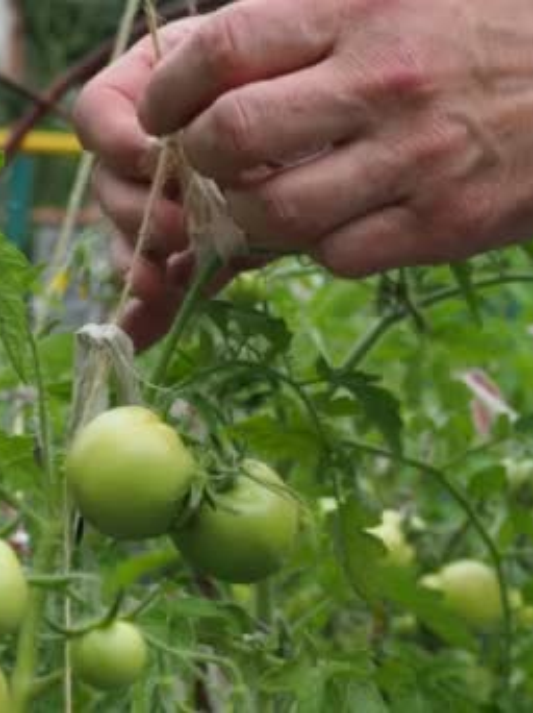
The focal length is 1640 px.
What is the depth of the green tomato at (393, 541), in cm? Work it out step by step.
Edges: (380, 513), (413, 562)
Actual span ≈ 5.4 cm
Span in the image = √((413 - 380)² + (562 - 513)²) = 59 px
Distance = focal length · actual span / span in the image = 1640 · 5.4 / 59 = 150.1 cm
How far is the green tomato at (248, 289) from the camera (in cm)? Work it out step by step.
Edges: (226, 291), (265, 290)
Actual span ≈ 3.1 cm
Span in the image = √((265 - 226)² + (291 - 290)²) = 39 px
Distance = focal length · actual span / span in the image = 1640 · 3.1 / 39 = 130.4 cm
